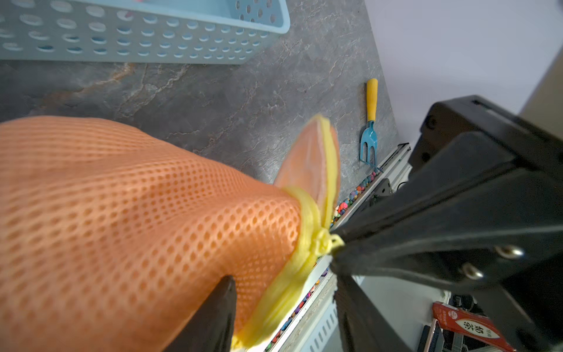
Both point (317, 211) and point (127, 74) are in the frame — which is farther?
point (127, 74)

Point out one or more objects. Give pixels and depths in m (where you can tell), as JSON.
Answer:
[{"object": "small garden fork", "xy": [370, 121], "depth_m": 0.465}, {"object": "mesh", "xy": [121, 213]}]

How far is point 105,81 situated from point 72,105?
0.103 ft

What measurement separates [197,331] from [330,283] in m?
0.327

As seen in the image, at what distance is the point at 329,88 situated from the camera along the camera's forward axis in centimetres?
39.2

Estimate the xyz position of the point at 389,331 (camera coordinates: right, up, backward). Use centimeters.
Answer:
(3.4, -4.7, -6.3)

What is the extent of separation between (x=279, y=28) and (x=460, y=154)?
7.69 inches

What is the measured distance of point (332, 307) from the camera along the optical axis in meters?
0.335

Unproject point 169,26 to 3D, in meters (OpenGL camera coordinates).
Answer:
(-0.087, 0.105, -0.150)

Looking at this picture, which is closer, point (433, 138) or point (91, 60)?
point (433, 138)

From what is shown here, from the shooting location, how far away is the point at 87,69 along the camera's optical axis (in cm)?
16.9

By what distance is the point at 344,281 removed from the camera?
0.087 metres

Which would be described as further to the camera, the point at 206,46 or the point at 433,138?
the point at 206,46

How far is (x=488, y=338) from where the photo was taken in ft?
1.643

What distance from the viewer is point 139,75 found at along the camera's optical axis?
0.630 feet

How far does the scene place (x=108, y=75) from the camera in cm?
17.7

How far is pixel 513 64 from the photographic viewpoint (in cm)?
42.2

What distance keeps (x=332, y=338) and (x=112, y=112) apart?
41.2 cm
